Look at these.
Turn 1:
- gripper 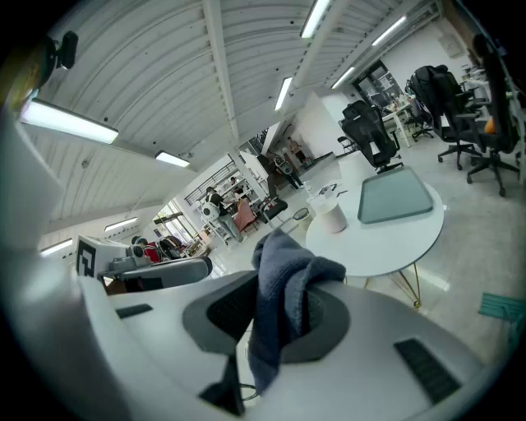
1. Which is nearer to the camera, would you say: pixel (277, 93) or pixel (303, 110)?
pixel (277, 93)
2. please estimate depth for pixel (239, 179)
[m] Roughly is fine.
4.1 m
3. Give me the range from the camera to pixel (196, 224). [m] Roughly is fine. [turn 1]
4.2 m
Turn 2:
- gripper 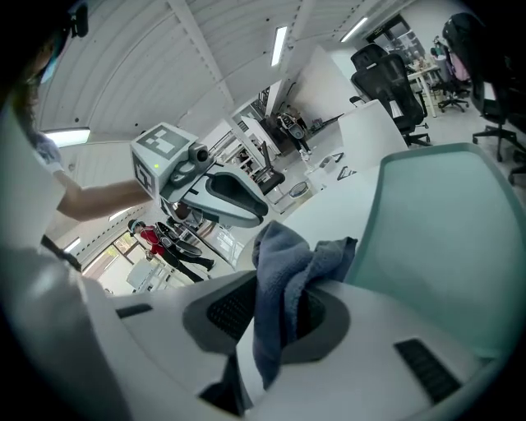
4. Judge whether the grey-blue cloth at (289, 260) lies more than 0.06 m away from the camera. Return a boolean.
true
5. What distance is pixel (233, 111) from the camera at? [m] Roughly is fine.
3.4 m
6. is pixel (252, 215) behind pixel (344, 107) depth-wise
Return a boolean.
false
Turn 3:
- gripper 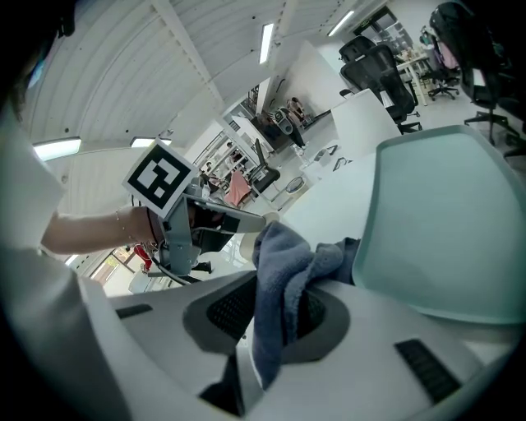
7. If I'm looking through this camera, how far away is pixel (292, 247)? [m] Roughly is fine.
0.1 m
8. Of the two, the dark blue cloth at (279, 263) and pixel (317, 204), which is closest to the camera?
the dark blue cloth at (279, 263)
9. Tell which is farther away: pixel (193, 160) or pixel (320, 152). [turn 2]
pixel (320, 152)
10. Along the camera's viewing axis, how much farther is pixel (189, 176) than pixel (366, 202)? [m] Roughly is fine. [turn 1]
3.3 m
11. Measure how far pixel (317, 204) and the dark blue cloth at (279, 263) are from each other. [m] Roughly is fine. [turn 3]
0.2 m
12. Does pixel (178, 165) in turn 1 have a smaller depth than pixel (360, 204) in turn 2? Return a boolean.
false
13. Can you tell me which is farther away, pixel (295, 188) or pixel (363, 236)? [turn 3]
pixel (295, 188)
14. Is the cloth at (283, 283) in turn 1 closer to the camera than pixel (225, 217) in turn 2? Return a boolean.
true
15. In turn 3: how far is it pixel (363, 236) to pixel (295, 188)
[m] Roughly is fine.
1.2 m
